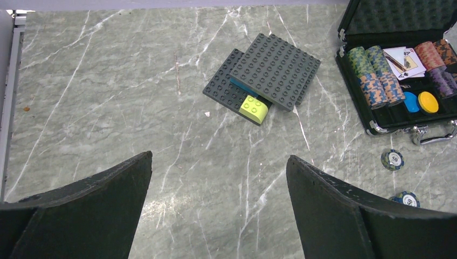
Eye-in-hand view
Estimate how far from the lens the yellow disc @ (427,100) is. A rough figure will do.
Approximately 50 cm.
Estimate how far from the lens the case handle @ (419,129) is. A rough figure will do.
Approximately 46 cm.
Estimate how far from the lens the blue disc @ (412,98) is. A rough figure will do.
Approximately 51 cm.
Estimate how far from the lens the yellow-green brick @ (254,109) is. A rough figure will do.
Approximately 43 cm.
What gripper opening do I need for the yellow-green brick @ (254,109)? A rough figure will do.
Approximately 5 cm.
